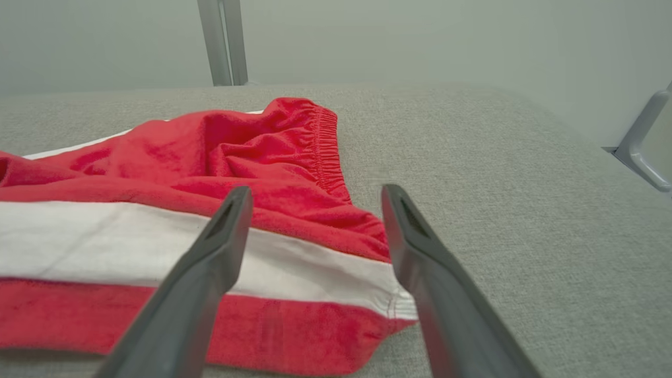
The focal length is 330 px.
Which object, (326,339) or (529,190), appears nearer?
(326,339)

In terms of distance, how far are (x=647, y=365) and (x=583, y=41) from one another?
2.485 feet

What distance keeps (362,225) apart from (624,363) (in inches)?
5.55

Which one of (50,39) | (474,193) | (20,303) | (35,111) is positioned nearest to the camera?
(20,303)

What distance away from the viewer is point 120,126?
277 millimetres

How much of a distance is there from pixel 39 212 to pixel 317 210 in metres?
0.124

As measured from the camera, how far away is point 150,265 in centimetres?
13.3

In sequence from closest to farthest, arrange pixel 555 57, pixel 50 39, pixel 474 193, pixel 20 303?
pixel 20 303 → pixel 474 193 → pixel 50 39 → pixel 555 57

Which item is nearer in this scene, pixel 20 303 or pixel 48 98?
pixel 20 303

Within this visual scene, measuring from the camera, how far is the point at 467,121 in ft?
1.092

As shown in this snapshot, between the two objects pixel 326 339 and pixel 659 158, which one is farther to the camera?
pixel 659 158

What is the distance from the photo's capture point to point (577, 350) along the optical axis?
0.555 ft

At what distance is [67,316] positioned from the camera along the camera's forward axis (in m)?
0.127

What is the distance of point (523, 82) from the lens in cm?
75.2

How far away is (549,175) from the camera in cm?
27.5

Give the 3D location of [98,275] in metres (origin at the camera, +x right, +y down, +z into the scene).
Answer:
(-0.099, 0.036, 0.128)

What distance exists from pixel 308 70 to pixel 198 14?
238 mm

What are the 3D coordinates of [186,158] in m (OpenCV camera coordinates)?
(-0.091, -0.018, 0.190)

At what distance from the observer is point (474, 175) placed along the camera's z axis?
0.865 feet

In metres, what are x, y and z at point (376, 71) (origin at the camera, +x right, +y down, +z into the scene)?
(0.087, -0.250, 0.693)

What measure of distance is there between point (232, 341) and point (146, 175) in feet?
0.337

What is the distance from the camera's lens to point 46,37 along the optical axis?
541 millimetres

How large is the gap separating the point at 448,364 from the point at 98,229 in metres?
0.141
